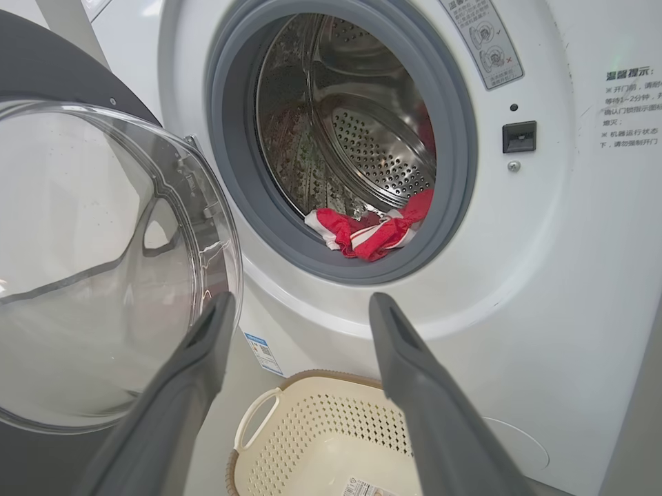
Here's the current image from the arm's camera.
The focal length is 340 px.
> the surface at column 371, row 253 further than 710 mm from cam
no
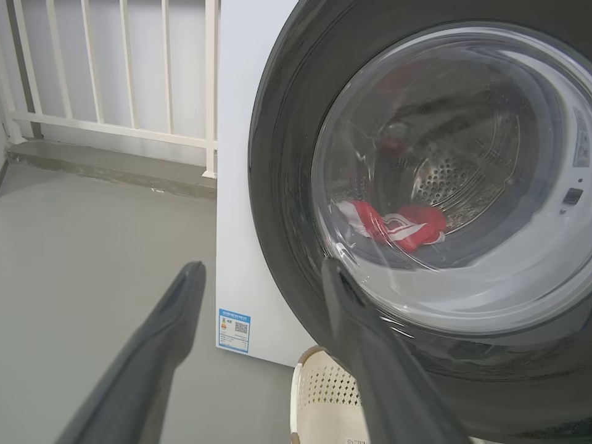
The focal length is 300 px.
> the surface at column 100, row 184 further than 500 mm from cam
yes
